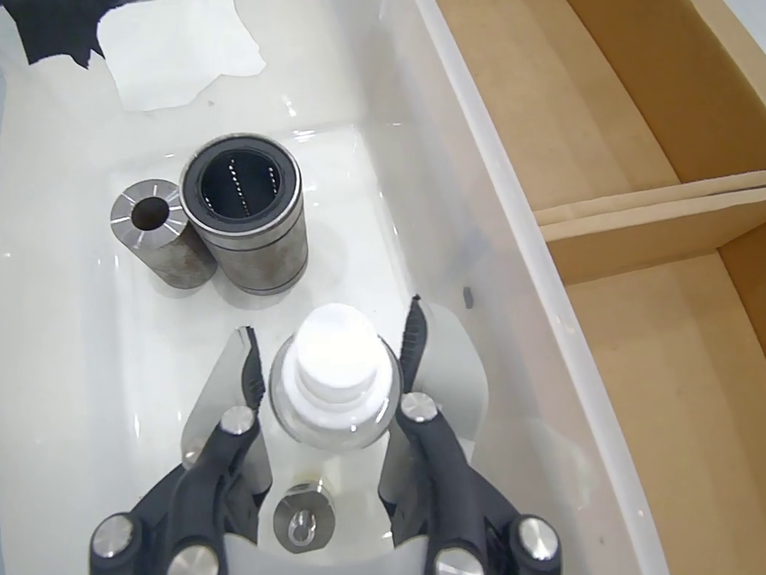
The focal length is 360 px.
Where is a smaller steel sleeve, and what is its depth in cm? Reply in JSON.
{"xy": [157, 237], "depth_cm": 16.3}
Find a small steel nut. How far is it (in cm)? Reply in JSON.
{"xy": [302, 522], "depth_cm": 13.8}
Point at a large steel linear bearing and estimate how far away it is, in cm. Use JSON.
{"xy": [247, 222], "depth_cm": 14.5}
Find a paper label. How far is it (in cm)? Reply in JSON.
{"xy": [176, 48], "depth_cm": 17.1}
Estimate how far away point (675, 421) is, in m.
0.194
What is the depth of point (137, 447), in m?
0.186
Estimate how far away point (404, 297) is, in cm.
21.1
